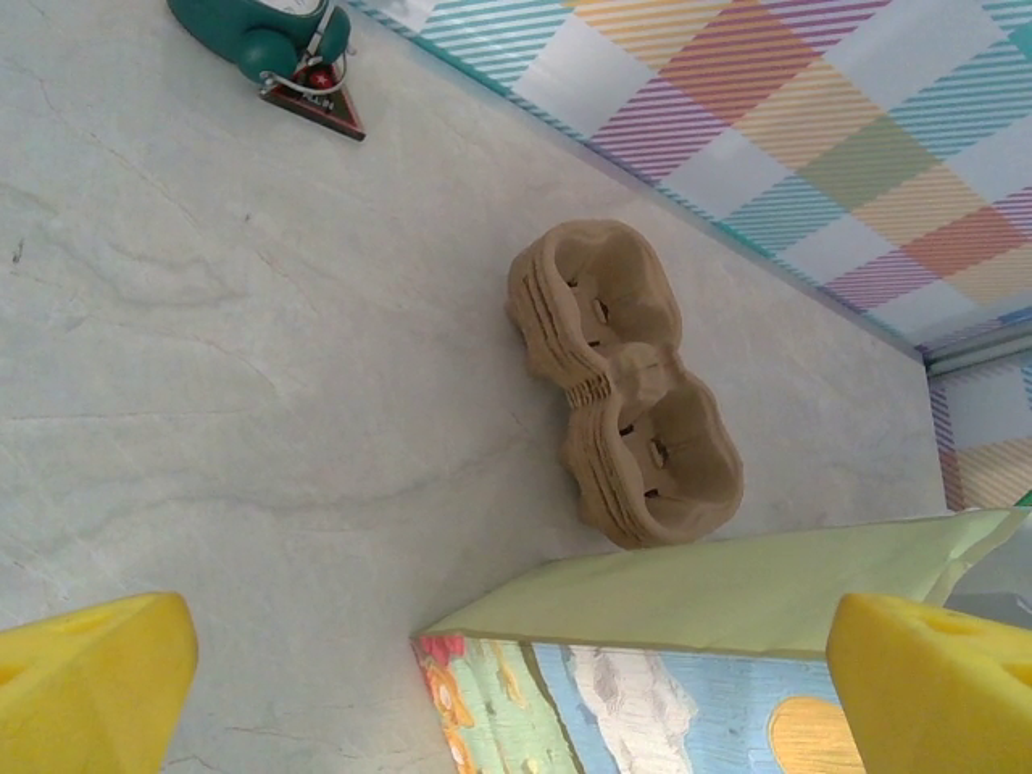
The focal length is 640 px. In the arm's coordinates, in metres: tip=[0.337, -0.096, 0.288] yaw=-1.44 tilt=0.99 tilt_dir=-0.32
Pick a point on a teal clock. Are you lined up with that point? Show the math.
Teal clock: pixel (266, 24)
Going straight down, the gripper lands at: (198, 647)
Gap right in the image: about -0.031 m (as if seen from straight overhead; perspective puts the point's pixel right of the landing spot)
Gap up in the image: about 0.338 m
Image right, in the arm's axes = (cos(yaw), sin(yaw)) = (cos(-1.44), sin(-1.44)) = (0.130, -0.991)
Image up, in the arm's axes = (-sin(yaw), cos(yaw)) = (0.991, 0.130)
Move = gap right * image right + gap up * image up = -0.031 * (0.130, -0.991) + 0.338 * (0.991, 0.130) = (0.331, 0.075) m
Goal = tip + move = (0.337, -0.096) + (0.331, 0.075) = (0.668, -0.021) m
Distance to move = sqrt(0.331^2 + 0.075^2) = 0.339 m
Lined up (within 0.02 m)? 0.339 >= 0.02, so no
